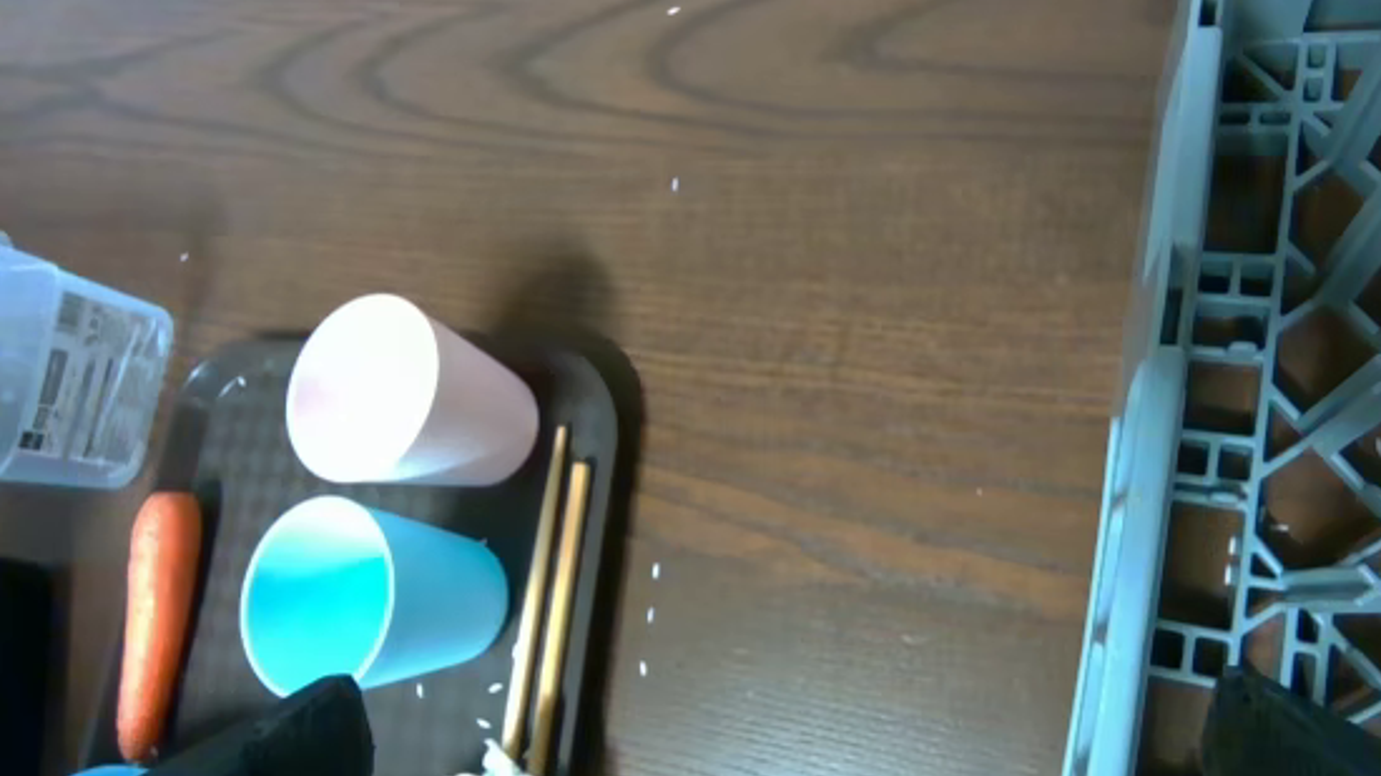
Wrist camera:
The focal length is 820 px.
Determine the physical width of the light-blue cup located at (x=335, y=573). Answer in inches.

about 2.6 inches

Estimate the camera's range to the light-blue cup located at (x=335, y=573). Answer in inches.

about 13.6 inches

